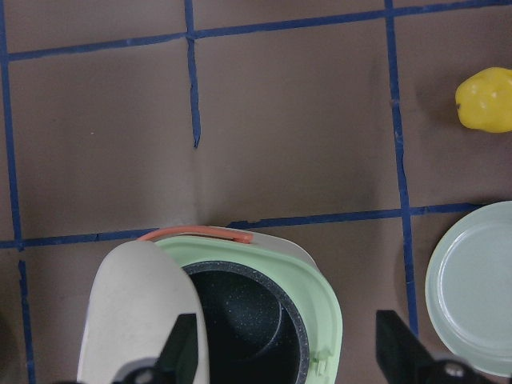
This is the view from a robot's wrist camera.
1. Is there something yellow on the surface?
Yes, there is.
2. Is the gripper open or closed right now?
The gripper is open.
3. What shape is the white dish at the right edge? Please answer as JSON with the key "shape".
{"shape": "round"}
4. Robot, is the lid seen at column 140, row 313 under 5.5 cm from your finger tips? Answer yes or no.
no
